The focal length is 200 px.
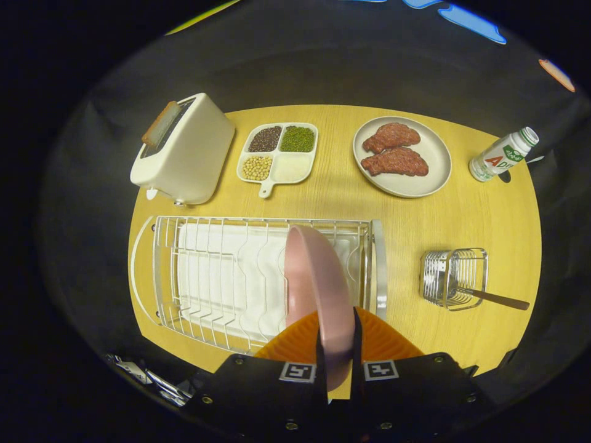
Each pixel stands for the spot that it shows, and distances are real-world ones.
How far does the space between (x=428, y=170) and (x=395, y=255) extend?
192 millimetres

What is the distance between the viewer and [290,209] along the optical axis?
1.154 ft

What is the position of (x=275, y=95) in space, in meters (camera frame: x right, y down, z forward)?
(-0.070, -0.350, 0.399)

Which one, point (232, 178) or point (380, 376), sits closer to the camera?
point (380, 376)

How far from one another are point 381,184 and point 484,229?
0.788 feet

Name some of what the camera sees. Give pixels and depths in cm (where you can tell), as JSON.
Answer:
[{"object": "white wire dish rack", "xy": [216, 277]}, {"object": "round pink plate", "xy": [314, 283]}, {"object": "yellow wooden table", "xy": [407, 234], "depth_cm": 30.1}, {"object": "small wire basket", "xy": [455, 277]}]

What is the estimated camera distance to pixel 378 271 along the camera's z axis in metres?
0.19

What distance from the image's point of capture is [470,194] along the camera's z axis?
0.29 meters

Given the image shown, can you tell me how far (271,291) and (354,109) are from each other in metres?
0.47

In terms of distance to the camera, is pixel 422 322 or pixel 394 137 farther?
pixel 394 137

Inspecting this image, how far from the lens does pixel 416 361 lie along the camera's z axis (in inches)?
2.06

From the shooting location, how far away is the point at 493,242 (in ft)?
0.82

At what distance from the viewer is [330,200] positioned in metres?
0.34

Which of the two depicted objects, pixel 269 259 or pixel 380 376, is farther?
pixel 269 259

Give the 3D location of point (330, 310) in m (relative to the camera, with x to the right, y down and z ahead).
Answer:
(0.017, 0.055, 0.097)

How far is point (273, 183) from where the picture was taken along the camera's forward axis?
1.154ft

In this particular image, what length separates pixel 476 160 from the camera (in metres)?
0.26

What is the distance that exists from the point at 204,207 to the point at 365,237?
320 mm
